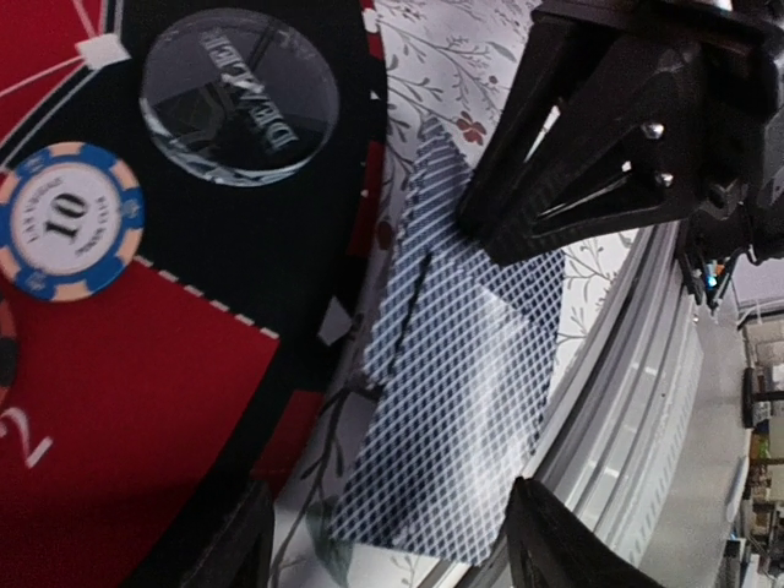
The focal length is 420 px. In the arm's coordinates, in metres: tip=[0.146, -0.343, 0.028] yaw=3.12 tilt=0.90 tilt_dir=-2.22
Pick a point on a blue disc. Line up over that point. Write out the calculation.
Blue disc: at (71, 201)
Where the gripper would land: (374, 494)
Gap right in the image ~ -0.080 m
Gap up in the image ~ 0.066 m
Image right, in the arm's axes = (cos(yaw), sin(yaw)) = (cos(3.12), sin(3.12)) = (-1.000, 0.022)
Image up, in the arm's axes = (-sin(yaw), cos(yaw)) = (-0.022, -1.000)
Move = gap right * image right + gap up * image up = -0.080 * (-1.000, 0.022) + 0.066 * (-0.022, -1.000) = (0.079, -0.068) m
Goal = tip + move = (0.146, -0.343) + (0.079, -0.068) = (0.225, -0.411) m
Distance to move = sqrt(0.079**2 + (-0.068)**2) = 0.104 m
Lined up before the move (within 0.02 m)? 0.104 >= 0.02, so no
